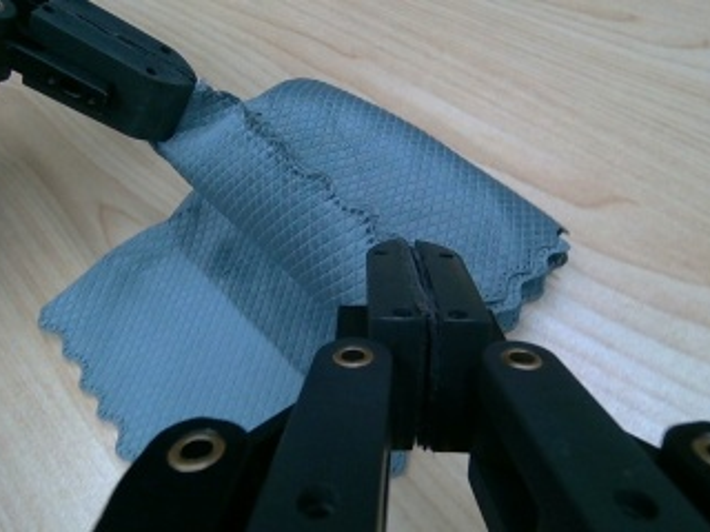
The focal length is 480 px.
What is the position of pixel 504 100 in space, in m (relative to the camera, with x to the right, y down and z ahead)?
(0.062, -0.068, 0.197)

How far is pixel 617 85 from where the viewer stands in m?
0.193

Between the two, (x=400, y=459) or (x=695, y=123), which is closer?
(x=400, y=459)

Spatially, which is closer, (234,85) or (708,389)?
(708,389)

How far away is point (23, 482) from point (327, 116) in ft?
0.481

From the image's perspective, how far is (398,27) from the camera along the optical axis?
233 mm

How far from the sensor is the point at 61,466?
14.5cm

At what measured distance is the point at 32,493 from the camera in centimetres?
14.2

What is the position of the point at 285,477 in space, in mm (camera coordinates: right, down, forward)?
(-7, 22, 50)

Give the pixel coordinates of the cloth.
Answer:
[345,187]

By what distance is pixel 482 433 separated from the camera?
73 mm

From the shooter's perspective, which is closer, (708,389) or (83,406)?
(708,389)

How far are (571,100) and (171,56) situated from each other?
0.150 metres

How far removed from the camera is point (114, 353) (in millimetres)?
160

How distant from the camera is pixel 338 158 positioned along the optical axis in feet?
0.501

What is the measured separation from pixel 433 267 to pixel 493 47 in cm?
16.7

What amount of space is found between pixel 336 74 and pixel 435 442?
7.31 inches

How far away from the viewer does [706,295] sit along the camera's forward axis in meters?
0.143
